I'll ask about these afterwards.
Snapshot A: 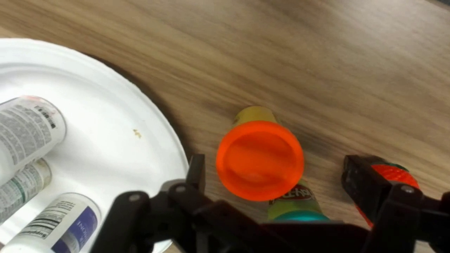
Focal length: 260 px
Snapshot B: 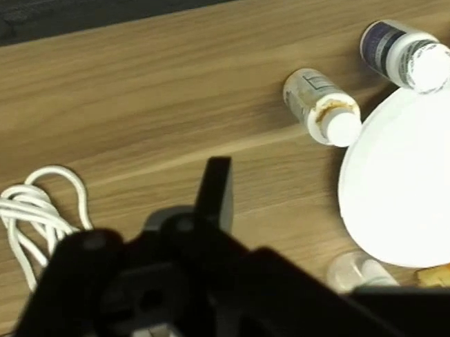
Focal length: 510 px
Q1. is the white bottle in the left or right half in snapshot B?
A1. right

